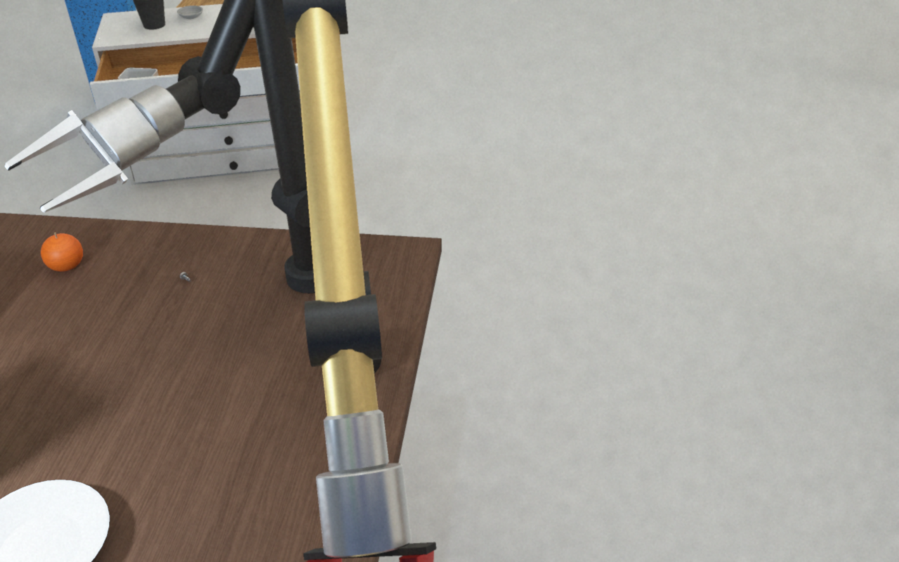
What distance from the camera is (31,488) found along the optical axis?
106.2 cm

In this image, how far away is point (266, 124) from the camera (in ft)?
9.037

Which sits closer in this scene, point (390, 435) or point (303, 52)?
point (303, 52)

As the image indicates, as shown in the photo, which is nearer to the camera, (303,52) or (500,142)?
(303,52)

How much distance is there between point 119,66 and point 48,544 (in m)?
1.927

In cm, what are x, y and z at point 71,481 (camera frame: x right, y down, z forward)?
(-46.1, 24.5, 106.8)

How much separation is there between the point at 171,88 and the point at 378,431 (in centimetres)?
63.4

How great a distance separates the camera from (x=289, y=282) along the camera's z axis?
4.514ft

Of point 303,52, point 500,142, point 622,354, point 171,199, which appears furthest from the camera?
point 500,142

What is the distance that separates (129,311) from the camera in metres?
1.350

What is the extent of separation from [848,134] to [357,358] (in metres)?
2.756

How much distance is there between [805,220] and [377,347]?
2207 mm

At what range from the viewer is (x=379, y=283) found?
1.395 m

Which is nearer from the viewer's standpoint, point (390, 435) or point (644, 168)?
point (390, 435)

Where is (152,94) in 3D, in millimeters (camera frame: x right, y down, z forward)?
(-375, -235, 1106)

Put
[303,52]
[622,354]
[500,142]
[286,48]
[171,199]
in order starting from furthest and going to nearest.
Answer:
[500,142]
[171,199]
[622,354]
[286,48]
[303,52]

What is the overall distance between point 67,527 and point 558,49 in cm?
295.2

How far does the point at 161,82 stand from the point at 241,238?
3.657 feet

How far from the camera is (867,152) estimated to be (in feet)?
9.537

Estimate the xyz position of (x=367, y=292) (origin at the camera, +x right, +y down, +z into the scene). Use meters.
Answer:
(-0.107, 0.015, 1.147)

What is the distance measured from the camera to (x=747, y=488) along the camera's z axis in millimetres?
1854

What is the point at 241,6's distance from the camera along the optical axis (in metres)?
1.094

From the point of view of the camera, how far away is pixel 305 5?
84.3cm
